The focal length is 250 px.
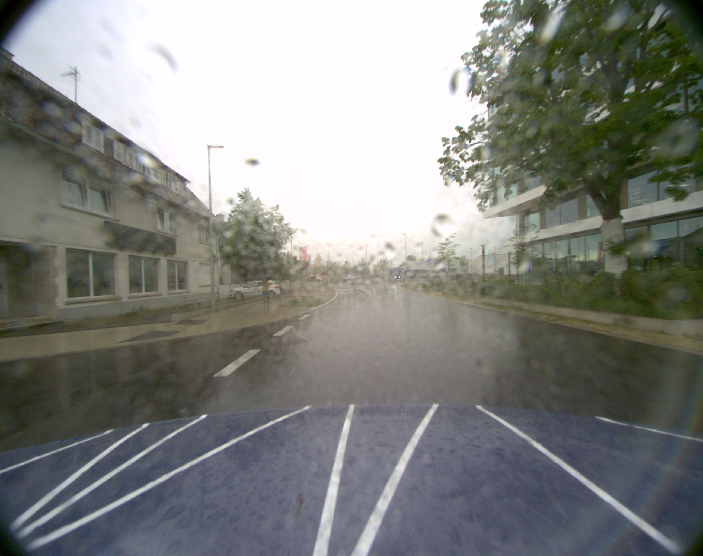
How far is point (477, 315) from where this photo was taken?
1016 cm

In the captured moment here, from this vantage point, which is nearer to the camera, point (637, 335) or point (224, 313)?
point (637, 335)

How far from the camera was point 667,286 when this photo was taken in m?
6.95

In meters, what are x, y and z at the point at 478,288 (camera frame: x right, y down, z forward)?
(8.45, 0.49, 16.62)

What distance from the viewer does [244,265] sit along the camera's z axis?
89.4 feet

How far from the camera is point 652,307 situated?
6666mm

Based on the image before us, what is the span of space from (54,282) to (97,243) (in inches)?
89.2

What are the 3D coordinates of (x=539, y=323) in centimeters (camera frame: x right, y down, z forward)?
(614, 141, 814)

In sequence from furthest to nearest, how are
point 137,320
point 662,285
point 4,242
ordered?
point 137,320 > point 4,242 > point 662,285

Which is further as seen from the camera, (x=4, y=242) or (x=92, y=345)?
(x=4, y=242)

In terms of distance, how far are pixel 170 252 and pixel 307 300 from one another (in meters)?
8.59

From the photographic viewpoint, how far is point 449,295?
66.4 feet

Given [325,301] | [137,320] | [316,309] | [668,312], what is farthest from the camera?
[325,301]

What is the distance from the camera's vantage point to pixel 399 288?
37.1 metres

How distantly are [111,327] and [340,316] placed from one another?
8.58m

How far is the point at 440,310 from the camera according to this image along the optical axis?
474 inches

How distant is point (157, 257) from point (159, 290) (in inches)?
72.0

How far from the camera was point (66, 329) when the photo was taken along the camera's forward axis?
866 centimetres

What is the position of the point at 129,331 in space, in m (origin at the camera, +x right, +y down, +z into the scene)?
(-7.40, 1.69, 8.18)

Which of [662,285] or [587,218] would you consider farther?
[587,218]

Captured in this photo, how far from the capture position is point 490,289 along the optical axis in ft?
51.2

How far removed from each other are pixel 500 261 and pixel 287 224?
2831 inches

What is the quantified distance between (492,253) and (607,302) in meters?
78.1
